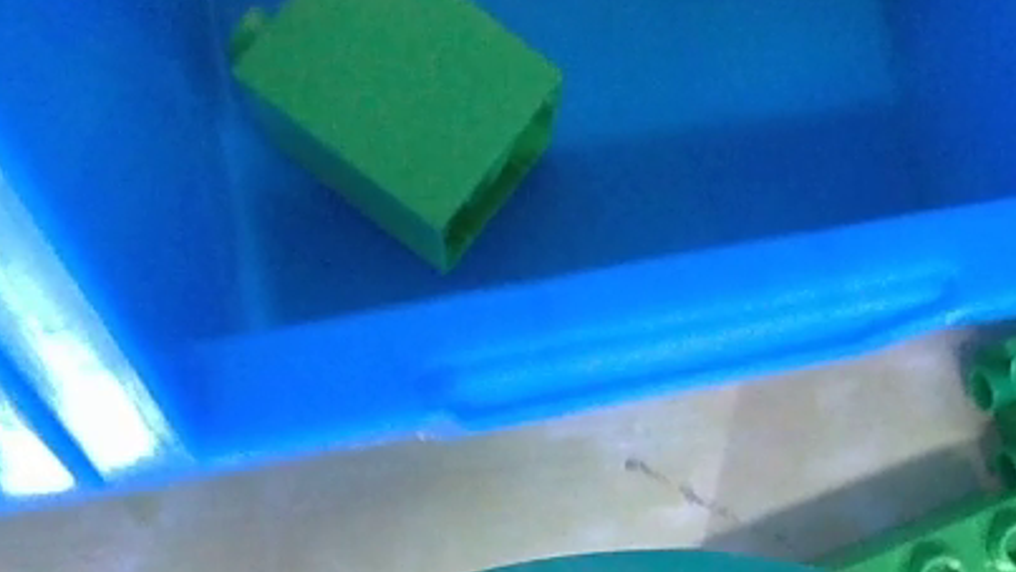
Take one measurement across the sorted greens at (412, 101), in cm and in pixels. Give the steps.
True span ≈ 4.5 cm
Endpoints: (287, 0), (516, 185)
Apparent span = √((516 - 287)² + (185 - 0)²) = 294 px
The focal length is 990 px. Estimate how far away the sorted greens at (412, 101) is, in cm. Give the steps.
Distance = focal length × true span / apparent span = 990 × 4.5 / 294 = 15.2 cm
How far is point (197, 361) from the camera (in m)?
0.120
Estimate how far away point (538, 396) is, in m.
0.143
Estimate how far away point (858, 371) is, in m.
0.192
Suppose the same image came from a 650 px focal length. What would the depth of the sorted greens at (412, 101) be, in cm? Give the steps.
Distance = focal length × true span / apparent span = 650 × 4.5 / 294 = 9.9 cm
